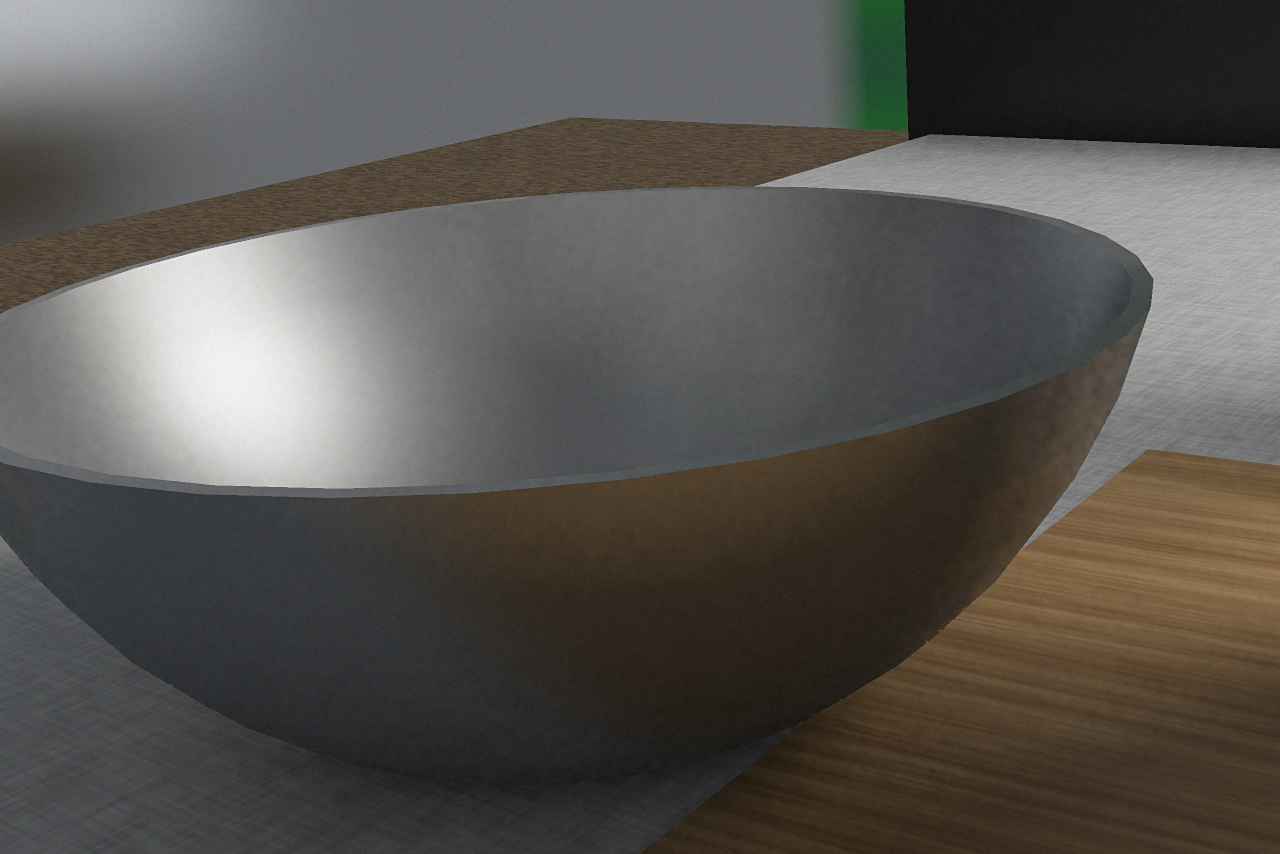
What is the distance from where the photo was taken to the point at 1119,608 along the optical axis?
1.010 ft

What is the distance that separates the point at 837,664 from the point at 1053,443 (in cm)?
3.9

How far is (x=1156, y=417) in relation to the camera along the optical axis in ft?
1.338

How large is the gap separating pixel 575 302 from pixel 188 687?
14.8 cm

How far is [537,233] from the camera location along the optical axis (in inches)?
14.54

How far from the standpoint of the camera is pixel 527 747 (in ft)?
0.759

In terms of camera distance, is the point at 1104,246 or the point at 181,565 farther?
the point at 1104,246

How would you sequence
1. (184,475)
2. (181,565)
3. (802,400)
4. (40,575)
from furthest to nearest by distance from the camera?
1. (802,400)
2. (184,475)
3. (40,575)
4. (181,565)

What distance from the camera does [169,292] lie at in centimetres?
33.5

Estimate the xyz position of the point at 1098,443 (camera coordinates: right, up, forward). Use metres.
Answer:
(0.099, -0.004, 0.394)

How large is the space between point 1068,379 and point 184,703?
15.9 centimetres

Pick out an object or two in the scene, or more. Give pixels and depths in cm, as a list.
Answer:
- bowl (547, 384): 36.4 cm

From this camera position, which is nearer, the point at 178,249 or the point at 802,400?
the point at 802,400

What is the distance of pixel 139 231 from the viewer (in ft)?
15.779

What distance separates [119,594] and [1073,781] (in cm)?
13.1

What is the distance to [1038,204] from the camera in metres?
0.651

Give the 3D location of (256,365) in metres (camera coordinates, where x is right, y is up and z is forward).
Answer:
(-0.073, 0.012, 0.345)

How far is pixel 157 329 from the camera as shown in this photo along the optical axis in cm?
33.2
